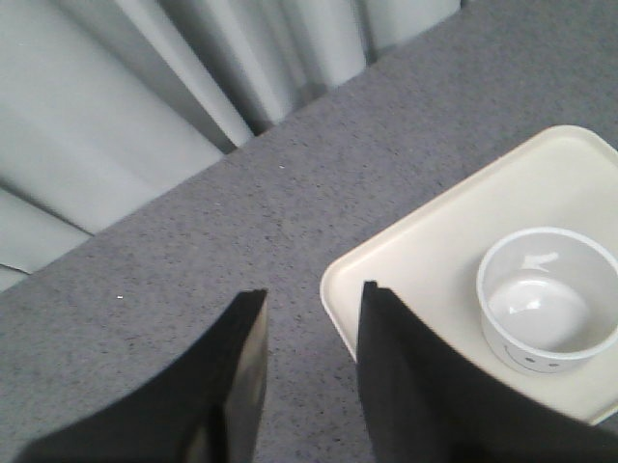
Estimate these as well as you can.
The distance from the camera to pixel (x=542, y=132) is 45.8 cm.
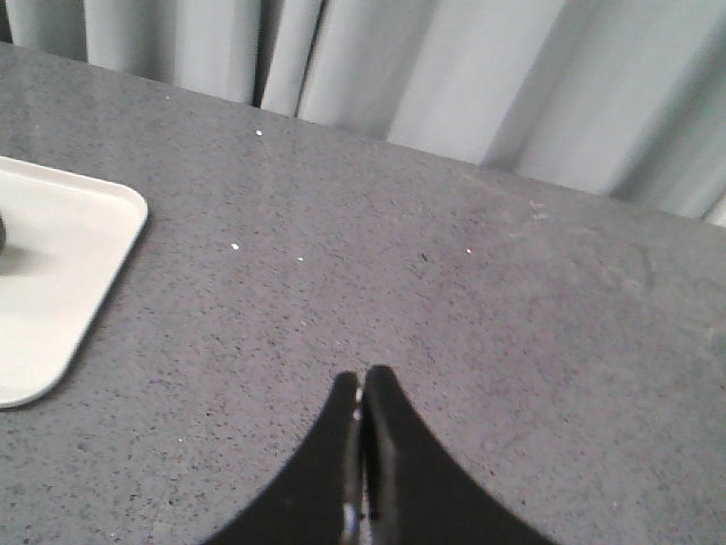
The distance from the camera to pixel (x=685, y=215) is 72.3 cm.
